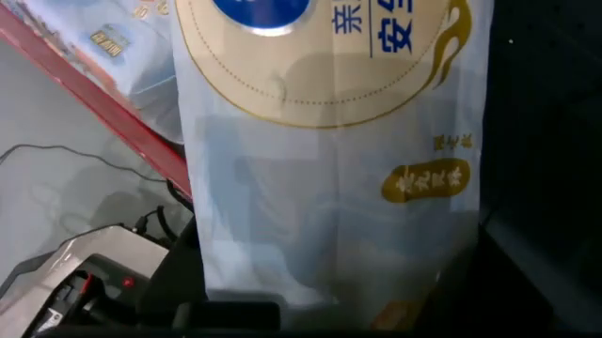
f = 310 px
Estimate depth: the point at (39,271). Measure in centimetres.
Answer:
92.6
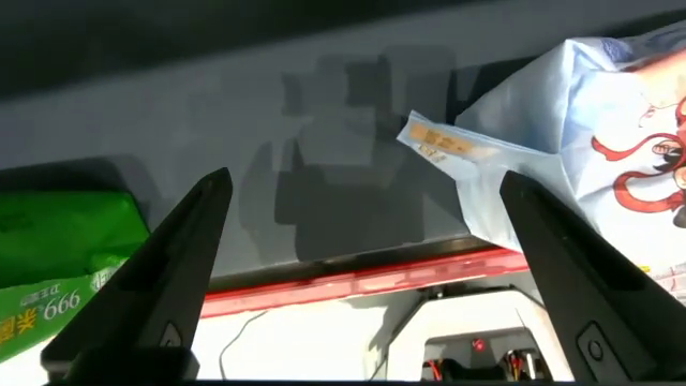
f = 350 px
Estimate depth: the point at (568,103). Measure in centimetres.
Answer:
10.0
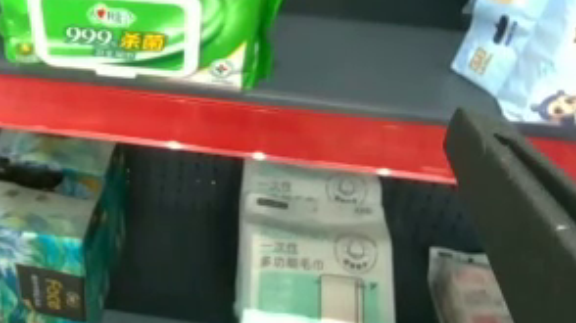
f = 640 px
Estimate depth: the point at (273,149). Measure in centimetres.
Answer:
47.1
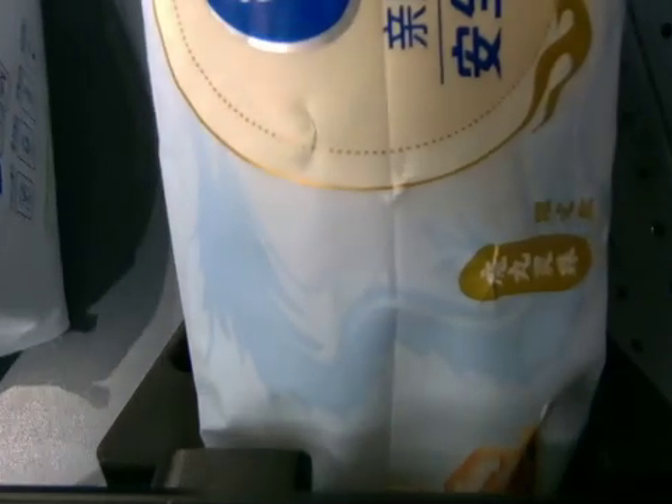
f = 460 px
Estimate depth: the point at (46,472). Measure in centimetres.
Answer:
14.3
